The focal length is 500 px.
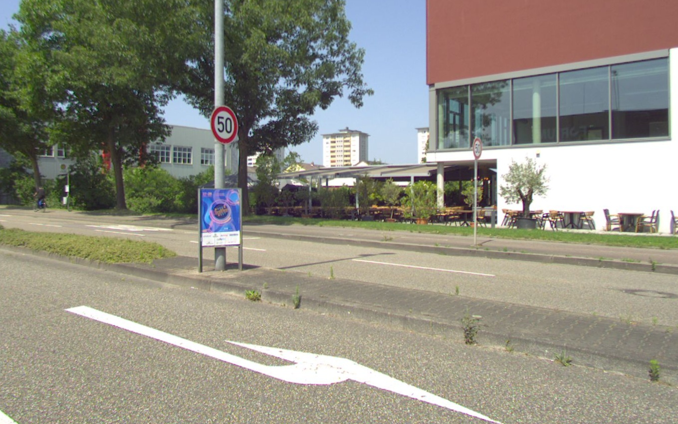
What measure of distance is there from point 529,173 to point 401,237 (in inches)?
270

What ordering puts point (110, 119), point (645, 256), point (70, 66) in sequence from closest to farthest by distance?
point (645, 256)
point (70, 66)
point (110, 119)

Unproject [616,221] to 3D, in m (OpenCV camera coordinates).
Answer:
(11.05, 0.34, 21.08)

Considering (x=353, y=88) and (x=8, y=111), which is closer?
(x=353, y=88)

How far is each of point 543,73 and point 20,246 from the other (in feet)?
72.0

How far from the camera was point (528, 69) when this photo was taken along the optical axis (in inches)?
937

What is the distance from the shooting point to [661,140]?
69.0 feet

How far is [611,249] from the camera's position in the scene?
45.1ft

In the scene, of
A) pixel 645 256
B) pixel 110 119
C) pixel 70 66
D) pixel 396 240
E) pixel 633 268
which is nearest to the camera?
pixel 633 268

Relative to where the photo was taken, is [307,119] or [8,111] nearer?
[307,119]

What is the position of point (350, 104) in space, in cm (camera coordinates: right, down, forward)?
(53, -489, 2315)

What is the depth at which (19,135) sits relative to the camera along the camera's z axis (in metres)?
35.0

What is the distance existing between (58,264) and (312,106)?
12449 millimetres

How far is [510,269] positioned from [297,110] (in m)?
14.9

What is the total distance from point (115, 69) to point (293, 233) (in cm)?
1148

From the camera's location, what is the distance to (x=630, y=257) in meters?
12.3

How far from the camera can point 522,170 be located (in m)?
20.3

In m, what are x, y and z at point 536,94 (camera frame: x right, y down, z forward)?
(9.29, -5.41, 24.11)

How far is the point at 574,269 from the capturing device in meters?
11.3

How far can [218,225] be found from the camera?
22.3m

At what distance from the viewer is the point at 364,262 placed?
36.0 ft

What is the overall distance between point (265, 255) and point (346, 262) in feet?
7.12

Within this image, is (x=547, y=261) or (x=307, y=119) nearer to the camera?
(x=547, y=261)
